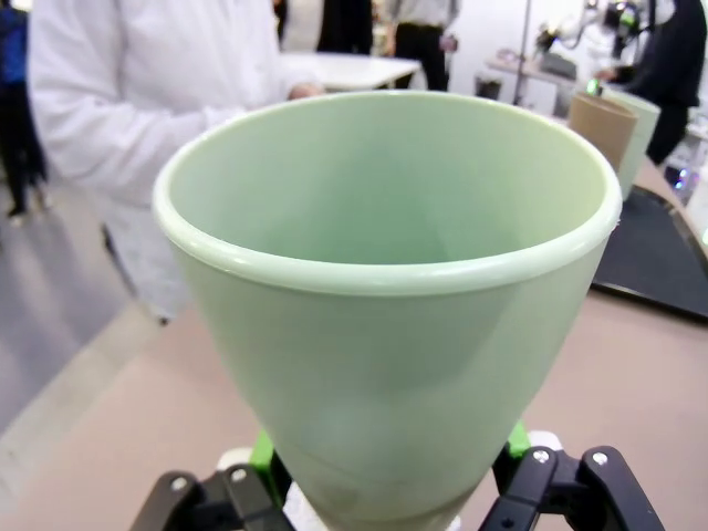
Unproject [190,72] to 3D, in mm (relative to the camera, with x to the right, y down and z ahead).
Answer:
(-207, -251, 437)

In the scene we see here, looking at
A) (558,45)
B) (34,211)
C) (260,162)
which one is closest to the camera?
(260,162)

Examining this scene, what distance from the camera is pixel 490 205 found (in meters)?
0.098

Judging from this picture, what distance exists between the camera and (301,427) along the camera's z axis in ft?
0.220

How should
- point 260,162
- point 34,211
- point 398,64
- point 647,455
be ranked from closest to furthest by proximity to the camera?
point 260,162
point 647,455
point 398,64
point 34,211

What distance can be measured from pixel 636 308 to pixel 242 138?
0.411 metres

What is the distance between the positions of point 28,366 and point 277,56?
150.8 cm

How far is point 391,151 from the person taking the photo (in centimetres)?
10.1

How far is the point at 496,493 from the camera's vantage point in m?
0.204

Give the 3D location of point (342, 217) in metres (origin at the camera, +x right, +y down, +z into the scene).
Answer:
(-0.003, -0.015, 0.108)

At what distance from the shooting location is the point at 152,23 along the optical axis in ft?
1.219

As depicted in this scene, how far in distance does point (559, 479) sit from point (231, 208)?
0.333 ft

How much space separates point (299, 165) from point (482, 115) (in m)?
0.047

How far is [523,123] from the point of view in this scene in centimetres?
8.3

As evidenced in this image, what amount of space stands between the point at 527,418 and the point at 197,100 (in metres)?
0.503

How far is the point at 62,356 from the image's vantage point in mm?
1264

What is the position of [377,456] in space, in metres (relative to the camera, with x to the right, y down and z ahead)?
(0.004, 0.033, 0.067)

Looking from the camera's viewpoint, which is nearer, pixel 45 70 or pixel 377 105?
pixel 377 105

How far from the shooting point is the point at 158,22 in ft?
1.233

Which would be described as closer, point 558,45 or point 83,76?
point 83,76

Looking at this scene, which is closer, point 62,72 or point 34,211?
point 62,72

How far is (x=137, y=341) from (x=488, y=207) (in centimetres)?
157.4

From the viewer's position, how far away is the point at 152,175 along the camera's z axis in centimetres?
44.7
